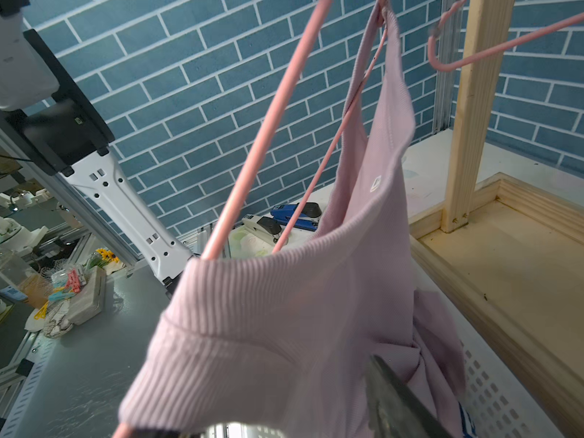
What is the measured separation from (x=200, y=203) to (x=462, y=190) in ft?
2.009

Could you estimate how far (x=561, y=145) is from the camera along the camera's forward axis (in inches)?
21.93

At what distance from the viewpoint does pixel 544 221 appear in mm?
445

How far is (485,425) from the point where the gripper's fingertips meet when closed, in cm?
29.2

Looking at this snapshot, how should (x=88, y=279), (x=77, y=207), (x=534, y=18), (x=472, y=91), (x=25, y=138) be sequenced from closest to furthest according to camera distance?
(x=25, y=138)
(x=472, y=91)
(x=534, y=18)
(x=77, y=207)
(x=88, y=279)

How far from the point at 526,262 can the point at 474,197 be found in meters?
0.132

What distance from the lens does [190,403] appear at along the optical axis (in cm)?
6.0

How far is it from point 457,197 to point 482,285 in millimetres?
138

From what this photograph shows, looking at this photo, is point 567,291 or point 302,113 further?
point 302,113

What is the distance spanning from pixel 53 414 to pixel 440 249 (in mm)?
776

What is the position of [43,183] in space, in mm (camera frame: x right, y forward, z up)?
(-576, 543, 76)

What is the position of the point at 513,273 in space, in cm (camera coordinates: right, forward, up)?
(34.7, 40.4, -8.0)

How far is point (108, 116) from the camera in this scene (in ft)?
1.737

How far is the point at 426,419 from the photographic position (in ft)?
0.212

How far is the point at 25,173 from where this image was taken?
57.6cm

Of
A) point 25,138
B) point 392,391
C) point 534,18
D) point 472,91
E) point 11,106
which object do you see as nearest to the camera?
point 392,391

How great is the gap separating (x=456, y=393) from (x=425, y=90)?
2.400ft

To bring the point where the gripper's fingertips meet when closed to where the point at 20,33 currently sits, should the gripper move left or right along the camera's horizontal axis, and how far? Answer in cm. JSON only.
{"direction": "left", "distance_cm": 24.1}

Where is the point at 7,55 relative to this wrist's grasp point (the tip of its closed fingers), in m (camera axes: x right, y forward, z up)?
(-0.259, 0.125, 0.194)

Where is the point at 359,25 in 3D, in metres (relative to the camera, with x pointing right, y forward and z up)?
(0.155, 0.599, 0.423)

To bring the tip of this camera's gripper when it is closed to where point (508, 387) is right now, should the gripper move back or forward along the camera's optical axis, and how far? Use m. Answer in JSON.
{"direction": "forward", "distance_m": 0.134}

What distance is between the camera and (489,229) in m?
0.469

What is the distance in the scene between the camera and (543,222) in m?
0.447

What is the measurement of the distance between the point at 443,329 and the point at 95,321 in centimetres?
71.8

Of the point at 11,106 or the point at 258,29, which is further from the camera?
the point at 258,29

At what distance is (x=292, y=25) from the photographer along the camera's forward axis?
21.86 inches

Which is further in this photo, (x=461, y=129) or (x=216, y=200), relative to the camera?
(x=216, y=200)
